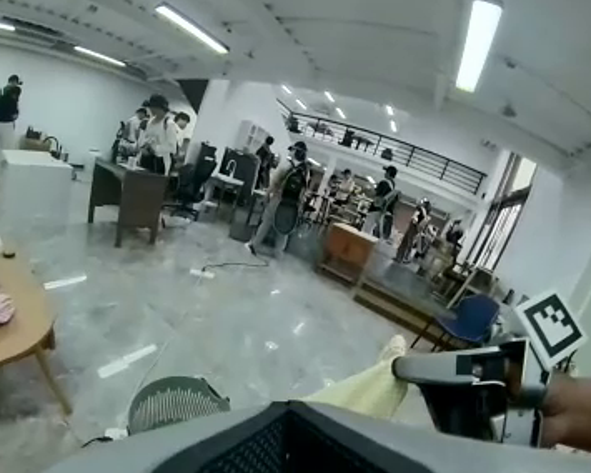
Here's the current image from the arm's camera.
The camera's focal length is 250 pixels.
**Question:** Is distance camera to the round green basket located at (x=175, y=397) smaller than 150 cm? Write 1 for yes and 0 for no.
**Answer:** 1

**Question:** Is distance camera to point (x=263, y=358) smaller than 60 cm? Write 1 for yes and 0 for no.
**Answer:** 0

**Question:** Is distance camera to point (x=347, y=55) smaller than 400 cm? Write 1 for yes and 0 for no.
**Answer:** 1

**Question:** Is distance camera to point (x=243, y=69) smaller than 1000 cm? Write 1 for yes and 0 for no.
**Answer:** 1

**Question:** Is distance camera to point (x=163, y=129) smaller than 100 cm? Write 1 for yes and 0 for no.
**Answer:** 0

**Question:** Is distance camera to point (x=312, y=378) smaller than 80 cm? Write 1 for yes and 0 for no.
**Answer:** 0

